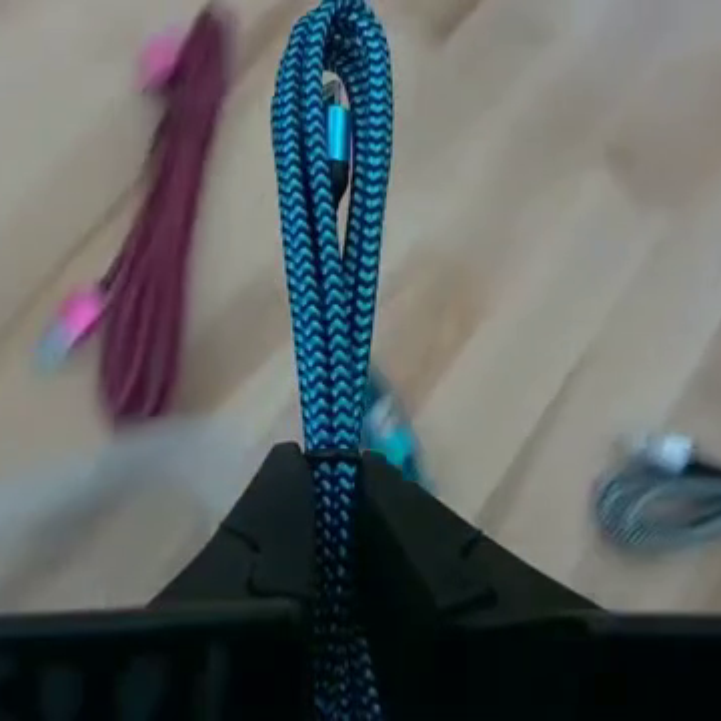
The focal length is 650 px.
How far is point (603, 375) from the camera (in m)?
0.281
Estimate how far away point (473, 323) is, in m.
0.272
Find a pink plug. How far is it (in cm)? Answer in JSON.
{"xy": [81, 309], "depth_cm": 23.9}
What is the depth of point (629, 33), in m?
0.308
